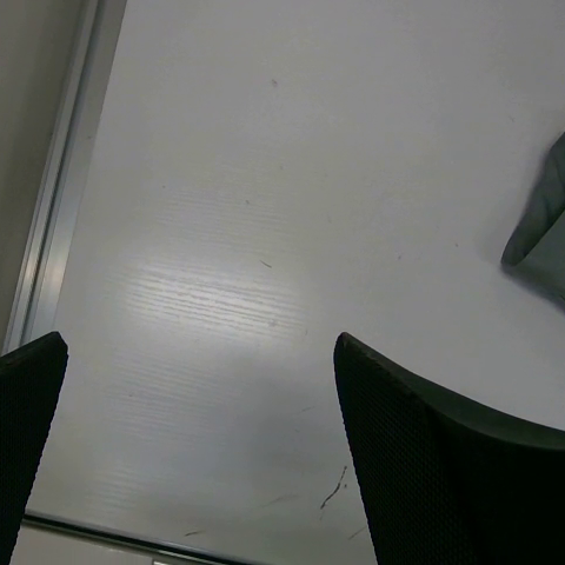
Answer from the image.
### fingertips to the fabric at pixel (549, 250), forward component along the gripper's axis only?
Estimated 17.5 cm.

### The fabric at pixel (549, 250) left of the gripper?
no

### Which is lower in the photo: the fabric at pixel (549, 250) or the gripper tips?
The gripper tips are lower in the photo.

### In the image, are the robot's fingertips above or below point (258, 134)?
In the image, the robot's fingertips are below point (258, 134).

